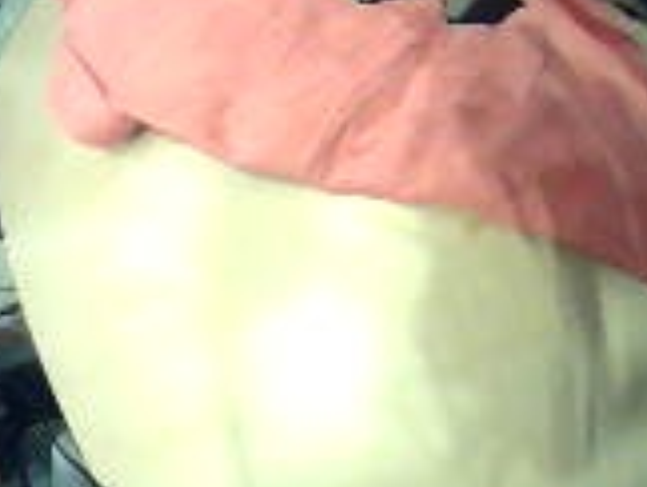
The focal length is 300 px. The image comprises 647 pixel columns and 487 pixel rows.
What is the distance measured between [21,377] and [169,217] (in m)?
1.965

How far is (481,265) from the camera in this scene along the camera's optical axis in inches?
4.84

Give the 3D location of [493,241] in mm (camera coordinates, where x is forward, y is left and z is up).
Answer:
(122, -69, 5)

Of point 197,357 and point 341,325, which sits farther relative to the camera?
point 197,357

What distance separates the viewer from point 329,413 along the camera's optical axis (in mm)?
134

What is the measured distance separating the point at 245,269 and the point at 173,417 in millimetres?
120

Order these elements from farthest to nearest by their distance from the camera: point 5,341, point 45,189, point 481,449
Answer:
point 5,341 → point 45,189 → point 481,449

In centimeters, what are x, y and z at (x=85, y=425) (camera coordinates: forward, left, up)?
(19.3, 23.2, -16.8)

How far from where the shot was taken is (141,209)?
0.172 m

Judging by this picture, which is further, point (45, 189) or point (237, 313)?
point (45, 189)

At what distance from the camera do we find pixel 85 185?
19.0 centimetres

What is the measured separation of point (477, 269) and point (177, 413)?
0.631 ft

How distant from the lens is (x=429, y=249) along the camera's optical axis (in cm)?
12.9

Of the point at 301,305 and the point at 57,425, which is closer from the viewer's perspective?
the point at 301,305

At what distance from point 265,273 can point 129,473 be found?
23.6 cm

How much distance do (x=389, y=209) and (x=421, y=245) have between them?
2.0cm

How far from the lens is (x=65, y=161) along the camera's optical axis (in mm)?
200

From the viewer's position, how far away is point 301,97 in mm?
136

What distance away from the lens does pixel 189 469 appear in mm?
156

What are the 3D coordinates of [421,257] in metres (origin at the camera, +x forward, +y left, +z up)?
(0.130, -0.041, -0.004)

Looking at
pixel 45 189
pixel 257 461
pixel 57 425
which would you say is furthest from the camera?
pixel 57 425

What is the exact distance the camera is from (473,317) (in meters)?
0.122
